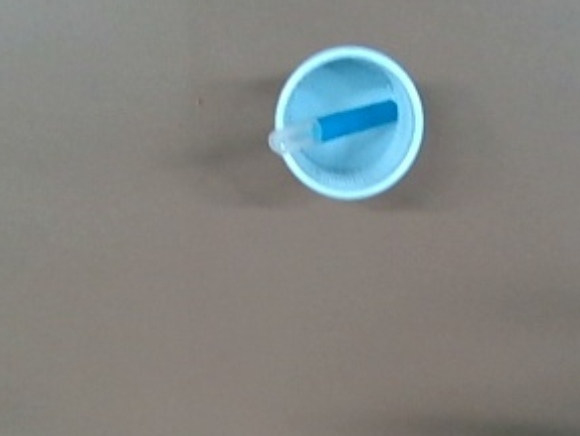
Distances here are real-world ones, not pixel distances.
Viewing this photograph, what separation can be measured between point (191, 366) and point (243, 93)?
0.216 m

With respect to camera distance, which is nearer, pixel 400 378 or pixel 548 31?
pixel 548 31

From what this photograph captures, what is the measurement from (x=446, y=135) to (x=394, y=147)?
0.207ft

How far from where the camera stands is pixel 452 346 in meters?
0.607

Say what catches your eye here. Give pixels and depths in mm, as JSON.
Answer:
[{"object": "blue cup", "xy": [408, 151], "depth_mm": 489}]

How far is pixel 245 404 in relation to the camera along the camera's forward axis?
62.0 cm

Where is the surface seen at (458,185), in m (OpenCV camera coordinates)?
(0.126, -0.023, 0.585)

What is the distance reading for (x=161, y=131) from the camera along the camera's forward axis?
0.582 m

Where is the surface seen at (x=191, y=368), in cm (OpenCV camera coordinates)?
(-7.9, 12.1, 61.5)

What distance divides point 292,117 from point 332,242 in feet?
0.321

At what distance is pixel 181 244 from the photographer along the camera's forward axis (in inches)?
23.50

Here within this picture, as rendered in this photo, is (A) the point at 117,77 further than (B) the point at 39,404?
No

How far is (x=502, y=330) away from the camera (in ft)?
1.981

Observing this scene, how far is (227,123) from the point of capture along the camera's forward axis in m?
0.581

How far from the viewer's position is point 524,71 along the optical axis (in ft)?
1.869

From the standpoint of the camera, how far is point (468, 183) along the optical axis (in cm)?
58.5

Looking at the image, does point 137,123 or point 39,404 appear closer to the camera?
point 137,123

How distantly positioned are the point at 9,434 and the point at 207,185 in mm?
268
